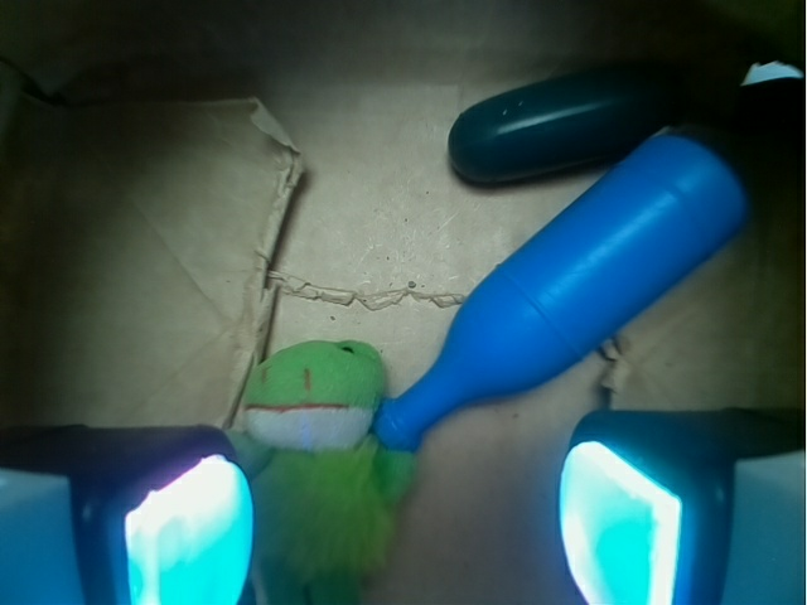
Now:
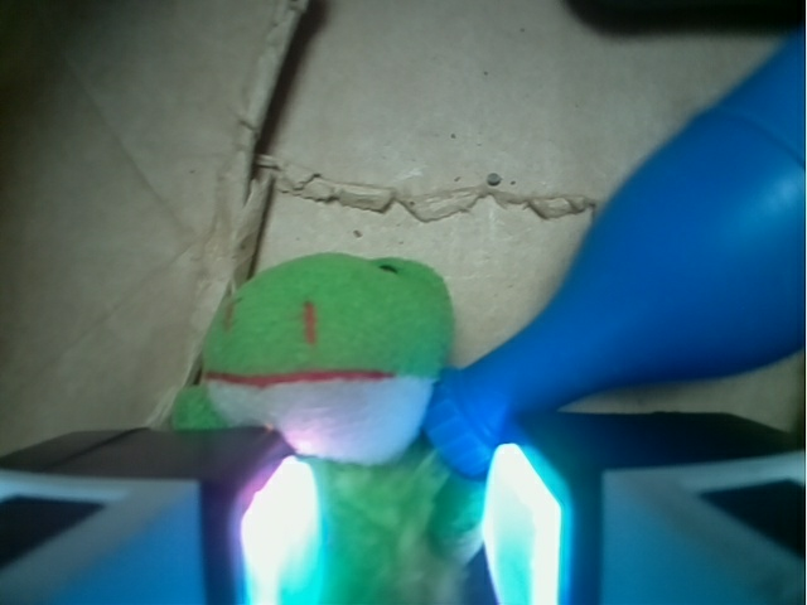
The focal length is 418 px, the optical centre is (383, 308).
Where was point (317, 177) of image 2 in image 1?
[307, 284]
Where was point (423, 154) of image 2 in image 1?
[370, 270]
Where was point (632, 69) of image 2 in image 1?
[491, 216]
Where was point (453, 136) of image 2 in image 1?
[388, 258]
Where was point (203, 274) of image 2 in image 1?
[237, 346]
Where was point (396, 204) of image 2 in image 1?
[355, 300]
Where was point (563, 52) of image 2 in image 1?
[450, 206]
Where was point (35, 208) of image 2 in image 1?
[118, 302]
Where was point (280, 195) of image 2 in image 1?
[284, 296]
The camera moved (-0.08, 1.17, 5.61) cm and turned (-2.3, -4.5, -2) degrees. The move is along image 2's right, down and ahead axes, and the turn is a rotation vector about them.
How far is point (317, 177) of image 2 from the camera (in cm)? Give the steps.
Match in image 1: (307, 284)
Lens distortion: small
Without the rotation = (307, 284) rotated by (2.3, 4.5, 2) degrees = (341, 265)
Parallax in y = 265 - 177 = 88 px
Pixels from centre = 265 - 308 = -43 px
Depth = (focal length * move down - pixels from centre * move ahead) / parallax = (418 * 1.17 - (-43) * 5.61) / 88 = (489.06 - (-241.23)) / 88 = 730.29 / 88 = 8.3 cm
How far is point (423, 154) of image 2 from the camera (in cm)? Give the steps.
Match in image 1: (370, 270)
Lens distortion: small
Without the rotation = (370, 270) rotated by (2.3, 4.5, 2) degrees = (404, 253)
Parallax in y = 253 - 154 = 99 px
Pixels from centre = 253 - 308 = -55 px
Depth = (focal length * move down - pixels from centre * move ahead) / parallax = (418 * 1.17 - (-55) * 5.61) / 99 = (489.06 - (-308.55)) / 99 = 797.61 / 99 = 8.1 cm
